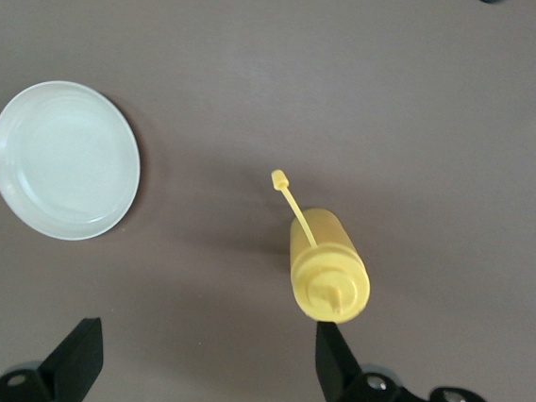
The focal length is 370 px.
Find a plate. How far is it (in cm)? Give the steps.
Location: (65, 155)
Edges: (65, 81), (65, 239)
Span in pixels = 239 - 81 = 158 px
Physical span ≈ 19.9 cm
Distance = focal length × physical span / span in pixels = 370 × 19.9 / 158 = 46.6 cm
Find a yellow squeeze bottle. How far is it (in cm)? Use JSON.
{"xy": [329, 277], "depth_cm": 28.9}
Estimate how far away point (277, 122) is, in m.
0.435
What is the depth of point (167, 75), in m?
0.442
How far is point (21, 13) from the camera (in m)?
0.451
